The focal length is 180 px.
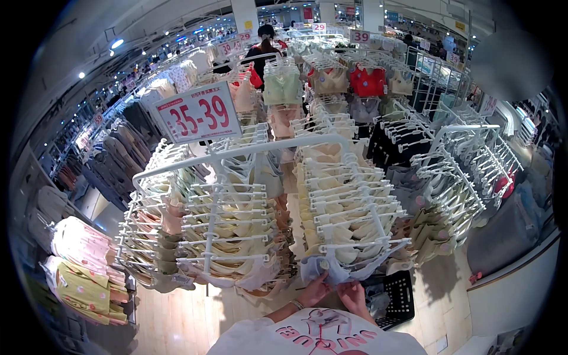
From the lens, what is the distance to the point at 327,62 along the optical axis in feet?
4.078

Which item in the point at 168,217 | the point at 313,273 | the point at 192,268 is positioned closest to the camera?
the point at 192,268

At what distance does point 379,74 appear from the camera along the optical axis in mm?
1247

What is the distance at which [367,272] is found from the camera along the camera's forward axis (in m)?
0.475

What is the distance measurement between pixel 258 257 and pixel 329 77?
140.7 centimetres

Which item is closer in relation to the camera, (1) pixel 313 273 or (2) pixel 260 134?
(1) pixel 313 273

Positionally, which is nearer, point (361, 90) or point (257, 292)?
point (257, 292)

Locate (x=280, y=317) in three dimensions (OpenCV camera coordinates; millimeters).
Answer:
(-21, 395, 432)

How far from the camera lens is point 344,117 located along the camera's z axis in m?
0.754

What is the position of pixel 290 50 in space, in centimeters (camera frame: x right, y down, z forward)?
(4.5, -181.3, 200.3)

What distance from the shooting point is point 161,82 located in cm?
217.8

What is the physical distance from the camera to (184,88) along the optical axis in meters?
3.026

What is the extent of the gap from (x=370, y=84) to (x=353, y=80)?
16.4 centimetres

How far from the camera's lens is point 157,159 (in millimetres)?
703

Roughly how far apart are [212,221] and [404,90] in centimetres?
185.8

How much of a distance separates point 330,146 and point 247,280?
63.7cm

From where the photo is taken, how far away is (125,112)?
6.031 feet

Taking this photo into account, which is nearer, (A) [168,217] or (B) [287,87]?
(A) [168,217]

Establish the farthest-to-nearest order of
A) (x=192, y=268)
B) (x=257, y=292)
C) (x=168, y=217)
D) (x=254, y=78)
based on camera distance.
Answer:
(x=254, y=78), (x=257, y=292), (x=168, y=217), (x=192, y=268)

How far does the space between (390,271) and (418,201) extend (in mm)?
456

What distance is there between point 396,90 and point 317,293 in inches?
69.02

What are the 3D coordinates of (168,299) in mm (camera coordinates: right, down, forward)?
(-1232, 1195, 1294)

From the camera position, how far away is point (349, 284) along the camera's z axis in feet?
1.827
